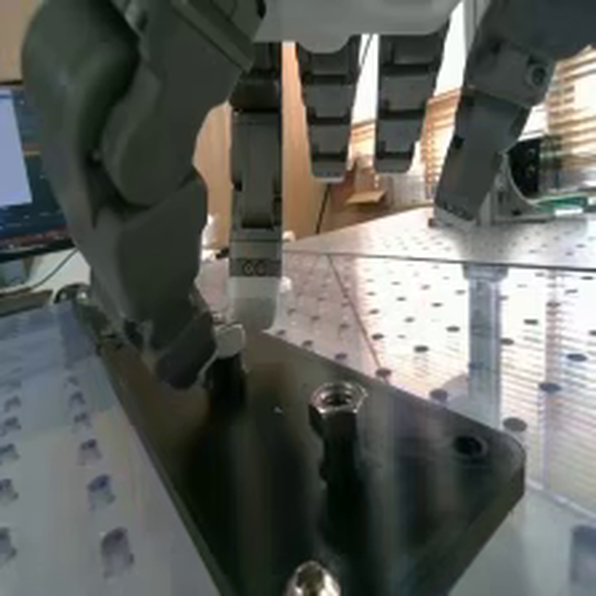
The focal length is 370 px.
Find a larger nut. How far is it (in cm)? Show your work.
Pixel: (333, 408)
Edge pixels: (326, 438), (343, 382)
Size in the image = √((343 − 326)² + (438 − 382)²) = 59 px
True size ≈ 1.3 cm
Depth = focal length × true size / size in the image = 370 × 1.3 / 59 = 8.2 cm
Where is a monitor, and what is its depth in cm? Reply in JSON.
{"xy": [33, 219], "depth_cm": 89.1}
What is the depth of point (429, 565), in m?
0.065
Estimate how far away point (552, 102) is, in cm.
208.3
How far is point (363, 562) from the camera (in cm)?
6.7
